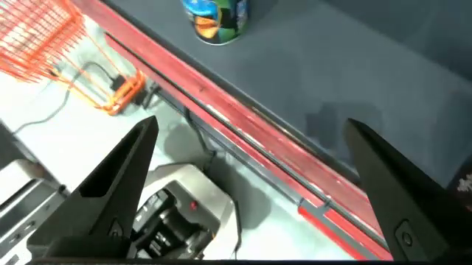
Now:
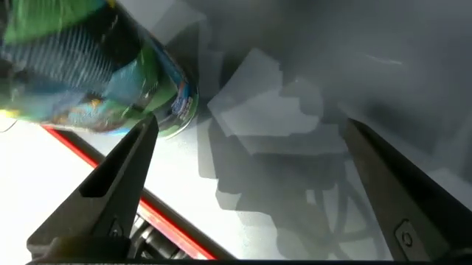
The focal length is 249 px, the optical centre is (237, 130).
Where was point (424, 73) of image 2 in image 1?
out of view
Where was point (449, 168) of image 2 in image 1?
[421, 56]
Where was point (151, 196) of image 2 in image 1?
[205, 74]
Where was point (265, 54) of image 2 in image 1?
out of view
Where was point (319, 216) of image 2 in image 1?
[325, 88]
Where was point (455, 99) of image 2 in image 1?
[427, 11]
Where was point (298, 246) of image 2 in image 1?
[309, 107]
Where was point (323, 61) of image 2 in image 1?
out of view
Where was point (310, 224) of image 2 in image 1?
[319, 93]
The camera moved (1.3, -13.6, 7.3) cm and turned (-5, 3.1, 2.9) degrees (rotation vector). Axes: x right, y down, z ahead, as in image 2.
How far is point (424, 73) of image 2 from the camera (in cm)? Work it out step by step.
In image 1: out of view, so can't triangulate
Depth by eye ≈ 19.6 cm
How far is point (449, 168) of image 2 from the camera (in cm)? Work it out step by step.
In image 1: (421, 56)
Lens distortion: small
Without the rotation = (421, 56) rotated by (5, -3.1, -2.9) degrees = (402, 26)
Parallax in y = 26 - 168 = -142 px
Pixels from centre = 26 - 130 = -104 px
Depth = (focal length · move down - pixels from centre · move ahead) / parallax = (249 · (-13.6) - (-104) · 7.3) / (-142) = (-3386.4 - (-759.2)) / (-142) = -2627.2 / (-142) = 18.5 cm
